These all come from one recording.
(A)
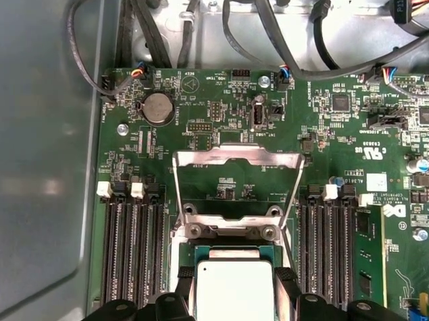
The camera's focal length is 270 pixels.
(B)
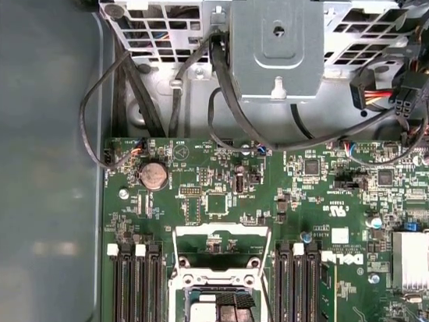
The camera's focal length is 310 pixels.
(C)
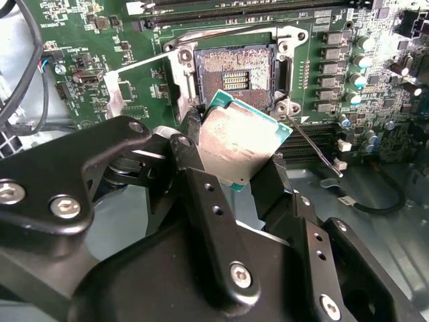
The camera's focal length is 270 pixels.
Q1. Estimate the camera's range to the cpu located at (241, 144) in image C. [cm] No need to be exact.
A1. 14 cm.

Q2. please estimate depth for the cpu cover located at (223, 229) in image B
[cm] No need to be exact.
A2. 24 cm.

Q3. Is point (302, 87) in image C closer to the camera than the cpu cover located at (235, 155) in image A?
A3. Nope.

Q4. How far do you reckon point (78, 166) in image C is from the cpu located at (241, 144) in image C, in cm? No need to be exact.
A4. 9 cm.

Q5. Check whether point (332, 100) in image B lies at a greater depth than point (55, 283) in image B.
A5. Yep.

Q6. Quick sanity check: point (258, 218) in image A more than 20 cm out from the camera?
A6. Nope.

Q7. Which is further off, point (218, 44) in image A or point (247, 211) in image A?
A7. Point (218, 44) in image A.

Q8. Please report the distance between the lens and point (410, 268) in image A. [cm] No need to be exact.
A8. 17 cm.

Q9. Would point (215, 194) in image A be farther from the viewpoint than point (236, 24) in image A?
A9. Nope.

